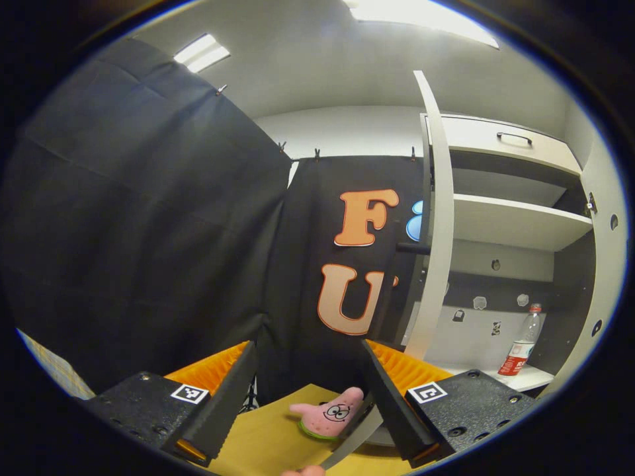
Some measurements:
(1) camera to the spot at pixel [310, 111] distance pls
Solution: roughly 1922 mm
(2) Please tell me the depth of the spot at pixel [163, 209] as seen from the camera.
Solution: roughly 519 mm
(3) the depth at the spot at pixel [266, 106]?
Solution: roughly 2027 mm
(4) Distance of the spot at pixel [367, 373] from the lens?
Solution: roughly 108 mm
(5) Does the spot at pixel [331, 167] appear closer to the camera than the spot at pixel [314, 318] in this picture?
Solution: no
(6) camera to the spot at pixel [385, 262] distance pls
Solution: roughly 783 mm
